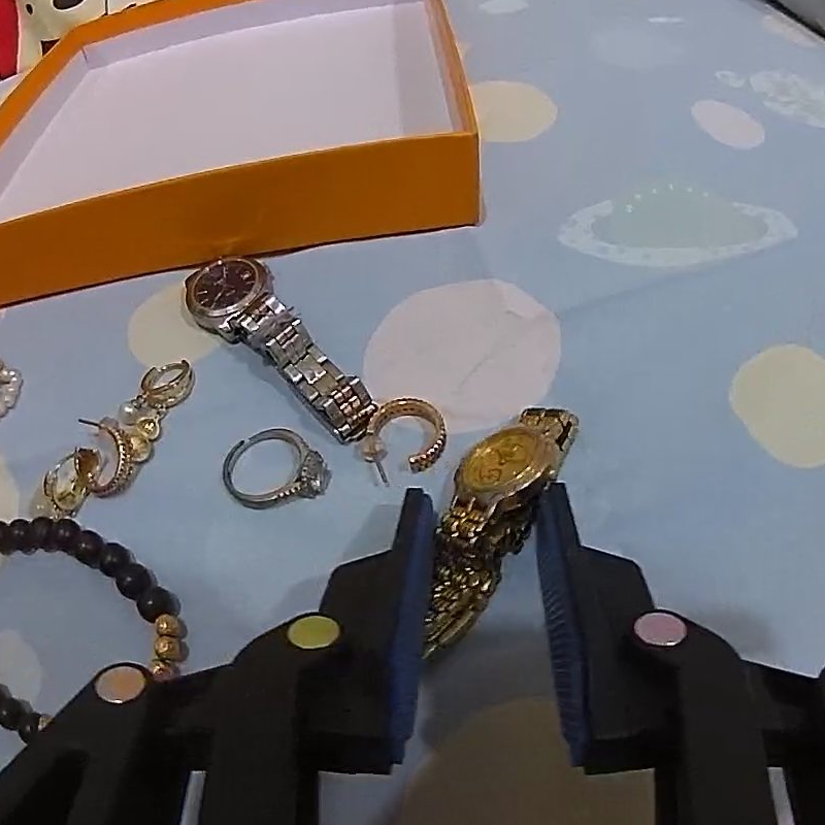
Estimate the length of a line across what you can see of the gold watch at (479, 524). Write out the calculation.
Actual span ≈ 1.6 cm
Edges: (447, 509), (522, 545)
Span in pixels = √((522 - 447)² + (545 - 509)²) = 83 px
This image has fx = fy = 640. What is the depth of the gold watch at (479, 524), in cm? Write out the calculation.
Distance = focal length × actual span / span in pixels = 640 × 1.6 / 83 = 12.3 cm
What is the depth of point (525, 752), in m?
0.099
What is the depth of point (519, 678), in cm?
10.8
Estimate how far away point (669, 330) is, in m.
0.160
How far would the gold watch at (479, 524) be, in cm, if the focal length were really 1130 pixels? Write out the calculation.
Distance = focal length × actual span / span in pixels = 1130 × 1.6 / 83 = 21.8 cm
